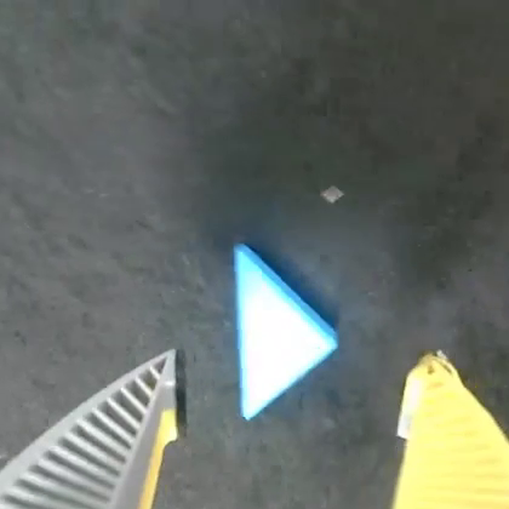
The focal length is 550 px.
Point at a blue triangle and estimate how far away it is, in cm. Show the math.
Position in the image: (274, 333)
Opposite edges: (237, 331), (334, 326)
Size in the image = sqrt((334 - 237)^2 + (331 - 326)^2) = 97 px
True size: about 2.6 cm
Depth = focal length * true size / size in the image = 550 * 2.6 / 97 = 14.7 cm
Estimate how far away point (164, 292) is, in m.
0.151
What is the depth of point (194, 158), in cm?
13.8
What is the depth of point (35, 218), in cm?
14.9
